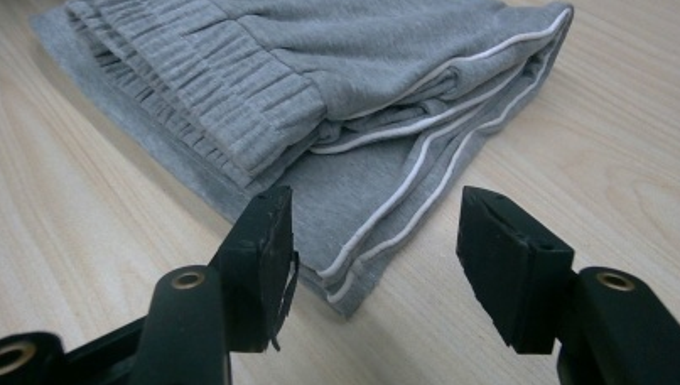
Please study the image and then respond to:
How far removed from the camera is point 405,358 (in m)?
0.132

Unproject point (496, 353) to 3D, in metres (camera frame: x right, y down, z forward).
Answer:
(0.057, 0.059, 0.133)

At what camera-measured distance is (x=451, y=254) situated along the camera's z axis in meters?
0.153

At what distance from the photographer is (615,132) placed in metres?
0.187

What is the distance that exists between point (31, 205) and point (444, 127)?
0.631ft

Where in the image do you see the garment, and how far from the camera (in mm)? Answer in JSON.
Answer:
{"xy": [324, 44], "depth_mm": 163}

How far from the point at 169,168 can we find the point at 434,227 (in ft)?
0.399

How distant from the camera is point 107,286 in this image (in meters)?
0.146

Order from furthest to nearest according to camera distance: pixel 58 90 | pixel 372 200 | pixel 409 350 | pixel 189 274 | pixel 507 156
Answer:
pixel 58 90
pixel 507 156
pixel 372 200
pixel 409 350
pixel 189 274

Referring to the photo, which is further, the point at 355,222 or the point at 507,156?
the point at 507,156

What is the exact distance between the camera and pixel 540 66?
19.2 cm

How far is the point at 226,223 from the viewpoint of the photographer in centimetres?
15.9

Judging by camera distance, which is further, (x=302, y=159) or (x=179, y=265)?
(x=302, y=159)

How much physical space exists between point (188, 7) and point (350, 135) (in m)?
0.096

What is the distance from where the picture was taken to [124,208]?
16.4 centimetres

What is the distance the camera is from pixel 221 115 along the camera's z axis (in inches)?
5.63

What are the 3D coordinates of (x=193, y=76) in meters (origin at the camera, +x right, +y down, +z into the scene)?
(-0.061, -0.048, 0.152)

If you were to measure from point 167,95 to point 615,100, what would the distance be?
0.228m
